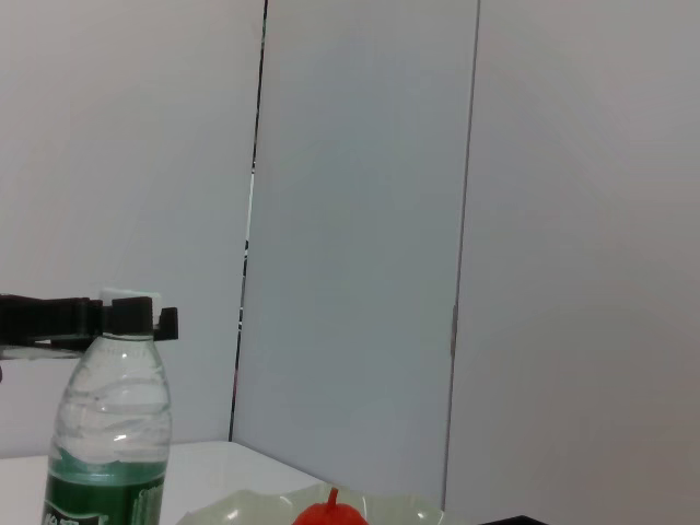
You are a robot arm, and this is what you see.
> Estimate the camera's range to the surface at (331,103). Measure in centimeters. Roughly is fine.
About 81 cm from the camera.
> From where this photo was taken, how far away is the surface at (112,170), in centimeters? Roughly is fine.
Roughly 83 cm from the viewpoint.
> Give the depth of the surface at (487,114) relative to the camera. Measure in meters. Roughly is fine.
The depth is 0.61 m.
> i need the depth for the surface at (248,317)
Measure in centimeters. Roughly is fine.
About 92 cm from the camera.
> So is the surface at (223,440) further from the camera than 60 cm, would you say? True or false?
True
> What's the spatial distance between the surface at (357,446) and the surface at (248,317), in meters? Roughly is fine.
Roughly 0.28 m in a straight line.
